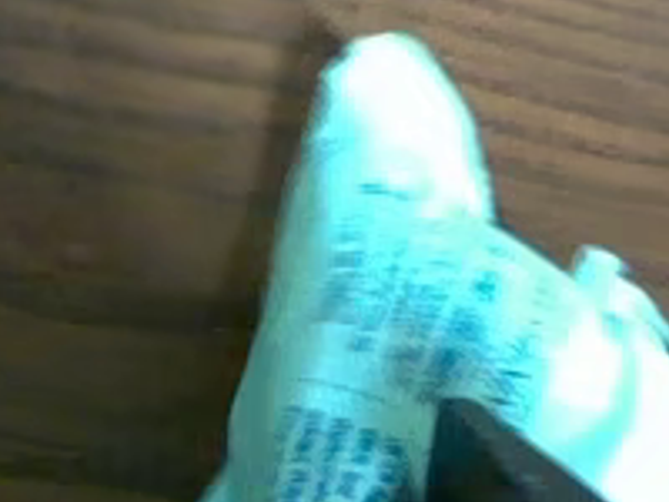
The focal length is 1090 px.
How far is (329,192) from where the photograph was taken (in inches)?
4.56

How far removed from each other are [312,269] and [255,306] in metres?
0.03

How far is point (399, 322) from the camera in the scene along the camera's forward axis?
10.5 cm

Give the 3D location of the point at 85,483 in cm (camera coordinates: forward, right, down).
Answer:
(11.9, -2.7, 2.5)

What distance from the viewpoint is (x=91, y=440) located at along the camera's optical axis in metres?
0.12

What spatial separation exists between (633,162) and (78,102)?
91 millimetres

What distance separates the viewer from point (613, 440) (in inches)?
4.27

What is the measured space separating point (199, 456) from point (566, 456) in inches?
1.64

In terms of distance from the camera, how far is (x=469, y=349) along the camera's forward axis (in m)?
0.10

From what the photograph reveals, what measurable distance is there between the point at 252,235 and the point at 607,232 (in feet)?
0.20

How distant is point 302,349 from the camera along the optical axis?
10.4 cm

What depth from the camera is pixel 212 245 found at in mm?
134

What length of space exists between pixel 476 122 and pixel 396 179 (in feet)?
0.17

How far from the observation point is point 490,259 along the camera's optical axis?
0.362 ft

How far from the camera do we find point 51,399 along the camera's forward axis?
0.12 meters

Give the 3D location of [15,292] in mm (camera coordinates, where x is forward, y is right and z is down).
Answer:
(119, -35, 5)

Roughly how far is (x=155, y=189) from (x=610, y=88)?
0.271 ft

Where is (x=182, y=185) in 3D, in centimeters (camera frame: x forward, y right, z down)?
(13.4, -1.9, -0.8)
